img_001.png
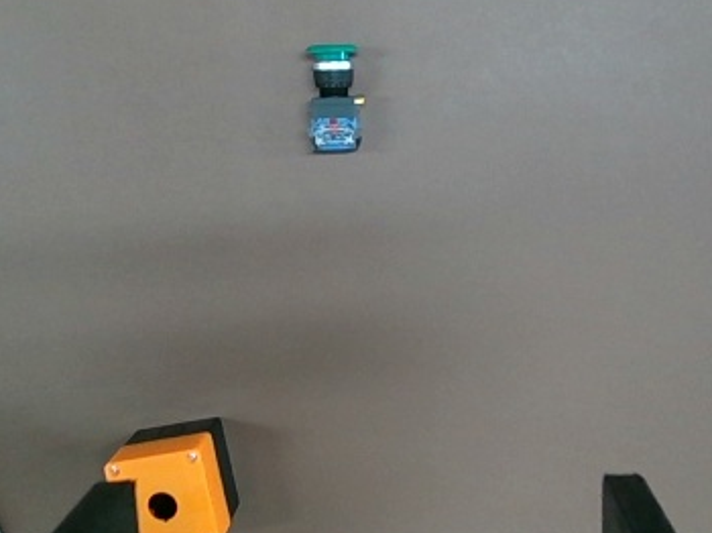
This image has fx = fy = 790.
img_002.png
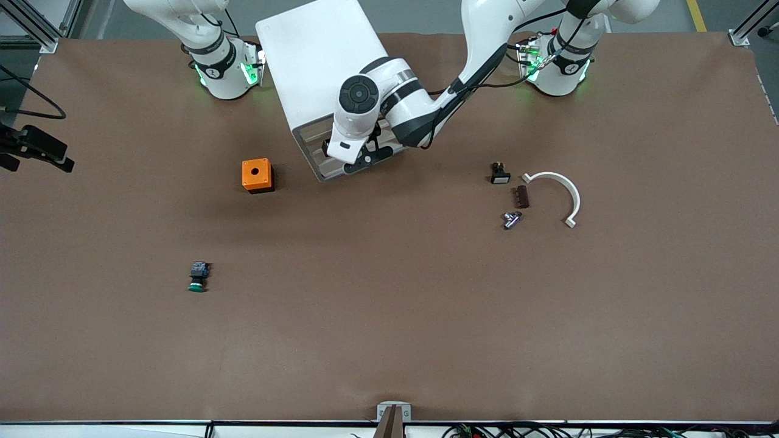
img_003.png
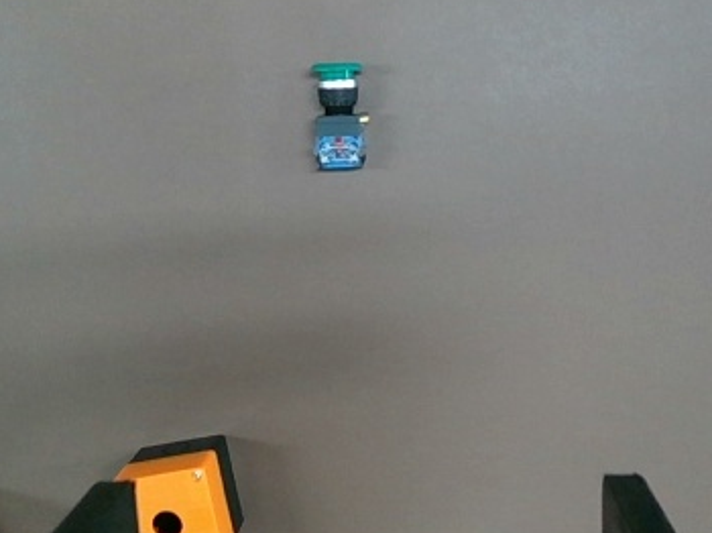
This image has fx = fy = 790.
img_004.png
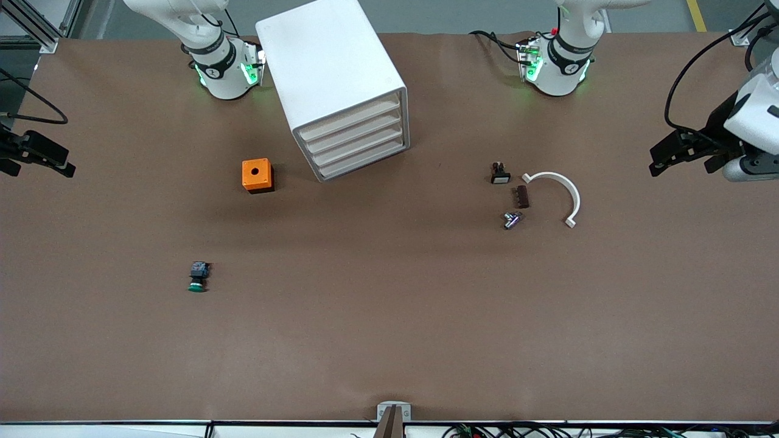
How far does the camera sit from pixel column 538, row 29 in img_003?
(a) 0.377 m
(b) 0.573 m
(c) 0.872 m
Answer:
(b)
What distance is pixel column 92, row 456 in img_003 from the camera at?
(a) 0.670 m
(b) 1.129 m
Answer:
(a)
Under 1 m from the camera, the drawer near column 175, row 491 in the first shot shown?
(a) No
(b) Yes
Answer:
(b)
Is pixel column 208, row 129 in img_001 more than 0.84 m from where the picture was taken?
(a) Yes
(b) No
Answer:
(b)
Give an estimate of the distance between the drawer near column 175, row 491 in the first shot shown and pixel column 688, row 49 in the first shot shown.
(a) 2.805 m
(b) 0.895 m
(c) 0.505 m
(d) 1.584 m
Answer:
(c)
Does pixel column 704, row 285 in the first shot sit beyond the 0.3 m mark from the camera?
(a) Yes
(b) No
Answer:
(a)
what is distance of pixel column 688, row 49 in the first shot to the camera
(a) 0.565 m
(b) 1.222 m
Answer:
(a)
